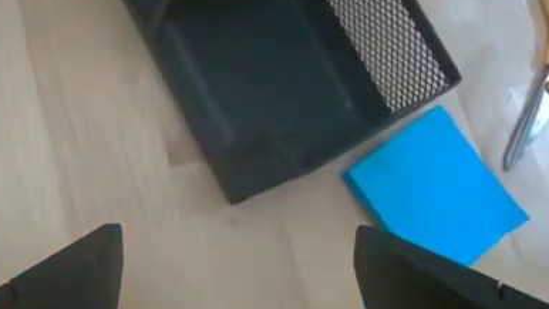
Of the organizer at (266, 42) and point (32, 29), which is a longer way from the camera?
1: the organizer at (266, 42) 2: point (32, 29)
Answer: 1
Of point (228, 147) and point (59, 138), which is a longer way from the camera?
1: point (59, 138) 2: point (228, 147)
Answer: 2
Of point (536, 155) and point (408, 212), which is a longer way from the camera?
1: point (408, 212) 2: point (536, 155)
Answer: 2
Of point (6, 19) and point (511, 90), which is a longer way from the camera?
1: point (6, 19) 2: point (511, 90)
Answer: 2
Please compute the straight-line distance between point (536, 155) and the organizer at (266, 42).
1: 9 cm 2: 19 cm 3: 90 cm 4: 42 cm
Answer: 2
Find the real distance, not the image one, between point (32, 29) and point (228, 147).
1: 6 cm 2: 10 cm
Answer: 2
